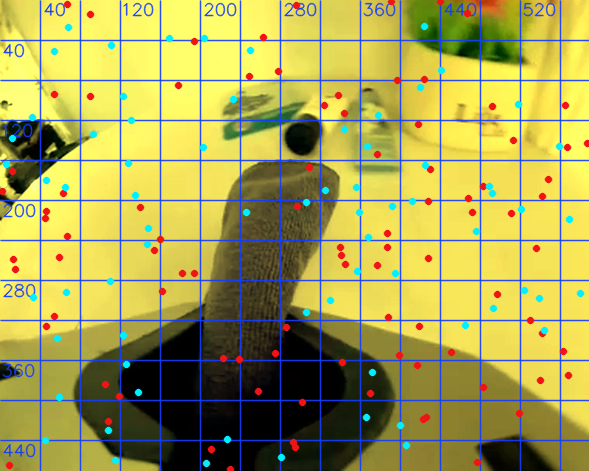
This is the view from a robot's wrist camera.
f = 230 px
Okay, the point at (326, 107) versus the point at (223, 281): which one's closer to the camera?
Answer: That's the point at (223, 281).
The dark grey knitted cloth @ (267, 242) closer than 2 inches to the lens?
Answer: no
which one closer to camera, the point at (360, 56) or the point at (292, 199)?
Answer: Pretty sure it's the point at (292, 199).
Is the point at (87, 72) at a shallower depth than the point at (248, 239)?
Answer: no
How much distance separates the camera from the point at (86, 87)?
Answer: Looks like 29.8 inches.
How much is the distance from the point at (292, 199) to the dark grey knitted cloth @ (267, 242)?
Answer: About 0.9 inches.
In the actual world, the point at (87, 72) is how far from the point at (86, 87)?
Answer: Roughly 8.4 inches.
